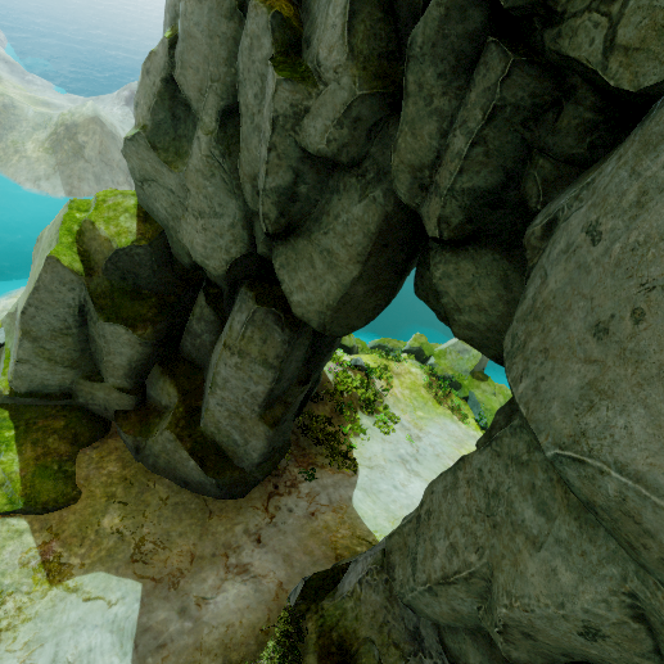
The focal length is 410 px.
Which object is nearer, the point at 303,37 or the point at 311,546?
the point at 303,37

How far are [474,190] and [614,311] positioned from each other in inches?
94.0

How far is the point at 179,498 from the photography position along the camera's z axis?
41.1 feet

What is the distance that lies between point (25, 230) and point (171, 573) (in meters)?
35.9

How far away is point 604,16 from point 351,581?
857cm

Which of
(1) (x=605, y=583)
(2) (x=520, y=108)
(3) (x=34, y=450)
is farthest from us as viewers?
(3) (x=34, y=450)

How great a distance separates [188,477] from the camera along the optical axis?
12.6 meters

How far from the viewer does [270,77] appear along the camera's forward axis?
6.06 metres

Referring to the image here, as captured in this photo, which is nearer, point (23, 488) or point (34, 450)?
point (23, 488)

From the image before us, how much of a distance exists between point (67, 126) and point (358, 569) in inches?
1808

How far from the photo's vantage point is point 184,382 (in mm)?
12786

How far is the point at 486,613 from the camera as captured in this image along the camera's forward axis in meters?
4.41

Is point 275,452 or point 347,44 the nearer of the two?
point 347,44

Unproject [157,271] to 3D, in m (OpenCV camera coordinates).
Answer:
(-5.14, -1.77, 12.10)

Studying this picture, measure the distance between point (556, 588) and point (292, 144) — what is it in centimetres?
638

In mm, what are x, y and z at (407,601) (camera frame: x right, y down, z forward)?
(1055, 3755, 5670)

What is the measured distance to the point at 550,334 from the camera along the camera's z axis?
10.7ft

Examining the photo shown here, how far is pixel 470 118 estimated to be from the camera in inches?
164

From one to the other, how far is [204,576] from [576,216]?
39.7 ft

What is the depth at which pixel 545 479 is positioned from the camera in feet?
11.5

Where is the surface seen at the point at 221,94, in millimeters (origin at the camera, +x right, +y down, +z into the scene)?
(-2047, -4401, 7672)

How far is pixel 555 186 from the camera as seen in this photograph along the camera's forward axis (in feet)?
13.2

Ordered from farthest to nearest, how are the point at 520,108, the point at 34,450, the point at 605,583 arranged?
1. the point at 34,450
2. the point at 520,108
3. the point at 605,583
